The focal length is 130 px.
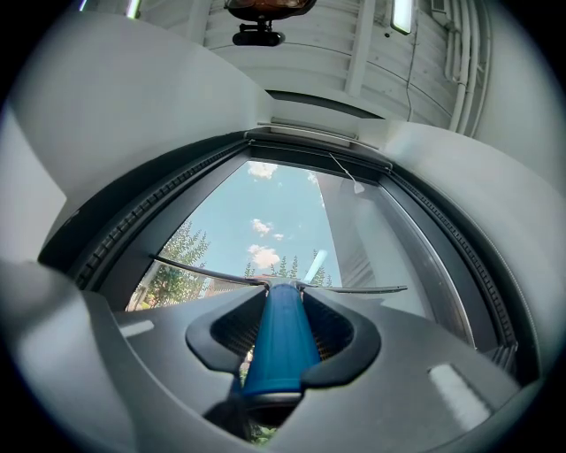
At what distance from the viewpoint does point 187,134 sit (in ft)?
0.74

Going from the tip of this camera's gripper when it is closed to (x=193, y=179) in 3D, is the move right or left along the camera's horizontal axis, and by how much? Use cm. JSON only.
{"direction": "left", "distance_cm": 17.9}

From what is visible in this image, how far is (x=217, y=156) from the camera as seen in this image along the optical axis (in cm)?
30.7

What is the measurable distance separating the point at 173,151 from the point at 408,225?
0.70 m

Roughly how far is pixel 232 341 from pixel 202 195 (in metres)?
0.30

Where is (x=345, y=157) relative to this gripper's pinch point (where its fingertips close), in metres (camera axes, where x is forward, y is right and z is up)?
(0.395, 0.259, 0.334)

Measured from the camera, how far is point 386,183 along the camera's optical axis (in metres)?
0.52

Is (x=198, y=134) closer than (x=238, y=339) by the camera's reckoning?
No

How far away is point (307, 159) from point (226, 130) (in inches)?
13.26

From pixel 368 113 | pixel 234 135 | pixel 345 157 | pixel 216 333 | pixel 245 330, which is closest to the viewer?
pixel 216 333

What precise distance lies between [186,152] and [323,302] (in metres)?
0.35

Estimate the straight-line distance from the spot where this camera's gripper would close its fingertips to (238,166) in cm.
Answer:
46.5

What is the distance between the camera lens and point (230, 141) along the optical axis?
0.41 meters

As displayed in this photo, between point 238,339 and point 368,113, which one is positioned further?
point 368,113

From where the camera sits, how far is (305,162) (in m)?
0.55

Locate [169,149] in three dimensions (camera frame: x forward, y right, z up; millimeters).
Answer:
(190, -224, 142)

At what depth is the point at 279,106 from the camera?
916mm

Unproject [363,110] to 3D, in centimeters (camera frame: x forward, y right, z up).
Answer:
(92.2, 73.9, 106.9)

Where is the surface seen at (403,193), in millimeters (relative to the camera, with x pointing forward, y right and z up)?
(412, 460, 118)

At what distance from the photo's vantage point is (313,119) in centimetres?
96.8

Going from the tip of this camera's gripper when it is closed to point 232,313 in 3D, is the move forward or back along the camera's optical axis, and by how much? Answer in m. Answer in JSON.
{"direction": "back", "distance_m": 0.048}

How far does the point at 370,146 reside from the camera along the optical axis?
666 mm

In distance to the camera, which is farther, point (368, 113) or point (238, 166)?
point (368, 113)

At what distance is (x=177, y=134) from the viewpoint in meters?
0.20

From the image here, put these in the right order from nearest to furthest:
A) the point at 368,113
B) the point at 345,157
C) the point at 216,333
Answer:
the point at 216,333 < the point at 345,157 < the point at 368,113

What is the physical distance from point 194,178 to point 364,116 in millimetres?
1519

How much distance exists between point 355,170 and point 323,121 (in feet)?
2.52
